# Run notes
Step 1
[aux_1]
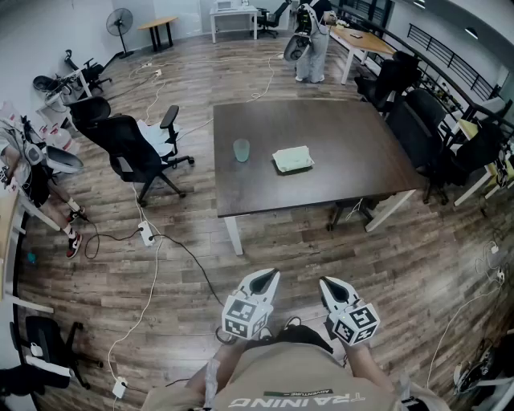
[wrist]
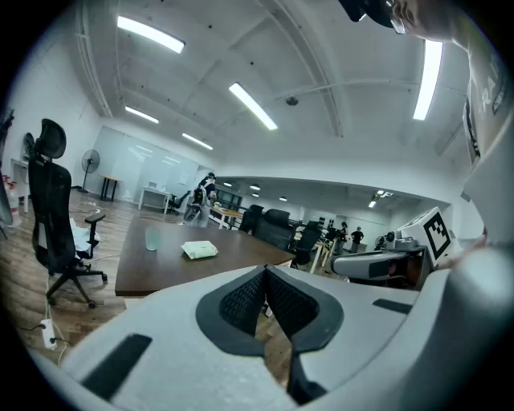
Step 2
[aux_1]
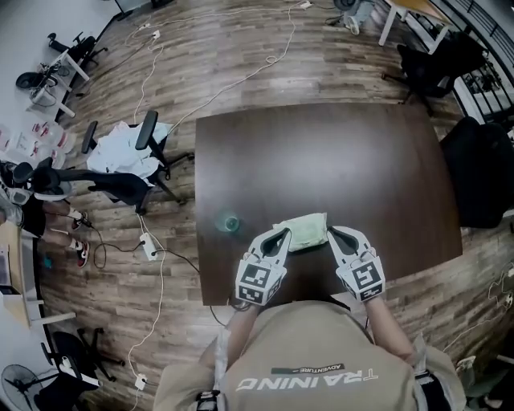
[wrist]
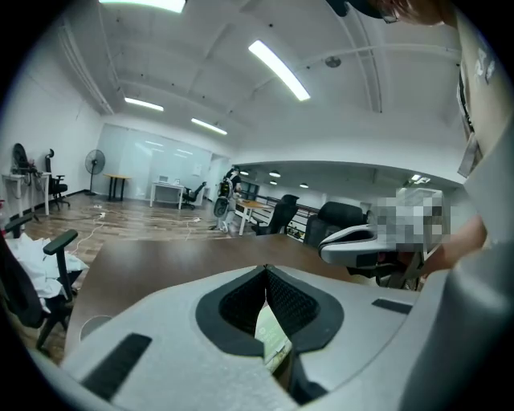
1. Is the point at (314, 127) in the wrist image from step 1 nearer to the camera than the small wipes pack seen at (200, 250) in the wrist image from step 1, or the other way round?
small wipes pack seen at (200, 250) in the wrist image from step 1
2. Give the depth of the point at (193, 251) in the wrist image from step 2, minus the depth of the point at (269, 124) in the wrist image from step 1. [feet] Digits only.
-5.7
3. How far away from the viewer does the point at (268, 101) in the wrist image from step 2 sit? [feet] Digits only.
9.4
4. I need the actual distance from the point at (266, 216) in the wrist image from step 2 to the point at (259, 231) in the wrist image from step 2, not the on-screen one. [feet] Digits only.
5.9
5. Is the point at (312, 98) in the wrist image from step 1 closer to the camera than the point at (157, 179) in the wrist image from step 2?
Yep.
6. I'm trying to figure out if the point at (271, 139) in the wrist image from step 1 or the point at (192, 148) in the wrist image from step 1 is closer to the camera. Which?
point at (271, 139) in the wrist image from step 1
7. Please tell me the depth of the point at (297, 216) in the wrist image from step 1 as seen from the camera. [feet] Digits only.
15.3
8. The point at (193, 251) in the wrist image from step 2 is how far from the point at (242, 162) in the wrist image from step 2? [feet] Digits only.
15.4
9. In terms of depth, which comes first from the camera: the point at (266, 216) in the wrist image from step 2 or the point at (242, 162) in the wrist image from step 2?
point at (266, 216) in the wrist image from step 2
